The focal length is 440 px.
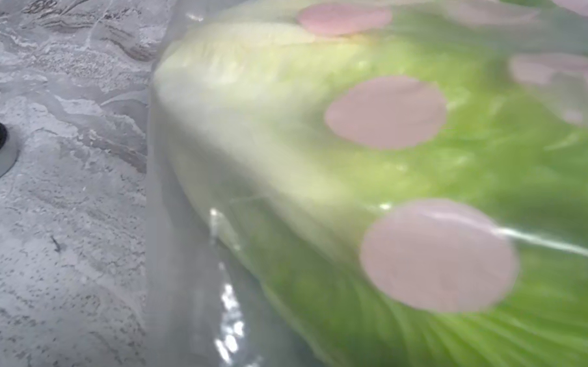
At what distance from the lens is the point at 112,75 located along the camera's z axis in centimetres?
24.6

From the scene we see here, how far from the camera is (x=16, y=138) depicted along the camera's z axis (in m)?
0.207

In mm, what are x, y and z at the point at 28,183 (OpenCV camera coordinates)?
(-130, 0, 192)

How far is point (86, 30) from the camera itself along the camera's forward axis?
270 mm

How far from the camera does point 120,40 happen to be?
0.268 metres

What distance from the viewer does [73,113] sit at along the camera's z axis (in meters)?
0.223

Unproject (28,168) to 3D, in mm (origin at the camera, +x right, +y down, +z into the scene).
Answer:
(-133, -7, 197)

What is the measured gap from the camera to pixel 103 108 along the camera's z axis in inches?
9.02

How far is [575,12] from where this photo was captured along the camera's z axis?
0.762 ft

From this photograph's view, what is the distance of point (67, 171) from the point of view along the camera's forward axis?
200mm

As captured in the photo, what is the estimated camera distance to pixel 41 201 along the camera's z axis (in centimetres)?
18.8

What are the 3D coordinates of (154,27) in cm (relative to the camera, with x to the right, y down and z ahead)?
(-9.5, -10.0, 27.9)
